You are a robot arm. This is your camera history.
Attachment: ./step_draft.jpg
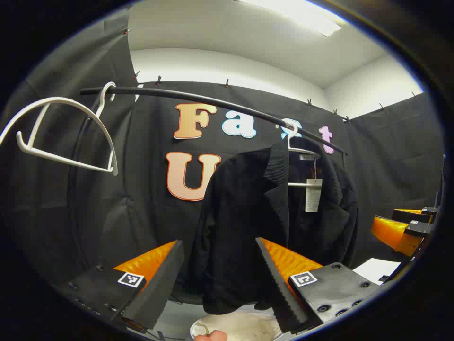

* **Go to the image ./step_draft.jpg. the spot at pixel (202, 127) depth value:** 1012 millimetres
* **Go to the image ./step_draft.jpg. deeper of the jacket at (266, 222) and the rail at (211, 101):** The jacket
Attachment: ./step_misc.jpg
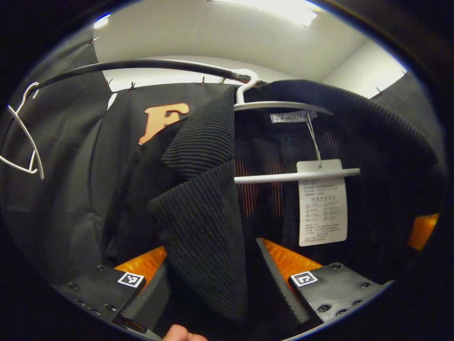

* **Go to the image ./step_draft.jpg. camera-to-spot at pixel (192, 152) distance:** 962 millimetres
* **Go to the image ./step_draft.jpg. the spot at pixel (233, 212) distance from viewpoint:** 381 millimetres
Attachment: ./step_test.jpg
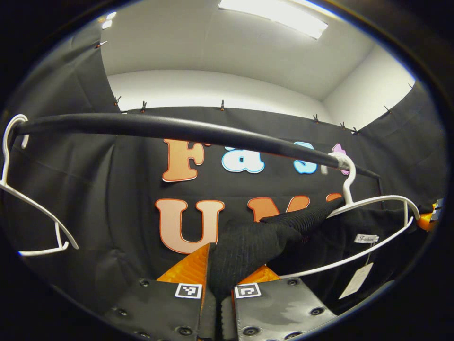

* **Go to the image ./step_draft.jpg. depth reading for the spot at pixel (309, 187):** 363 millimetres
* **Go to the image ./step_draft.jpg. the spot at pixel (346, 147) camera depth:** 1138 millimetres
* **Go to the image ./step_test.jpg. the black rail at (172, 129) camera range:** 103 millimetres
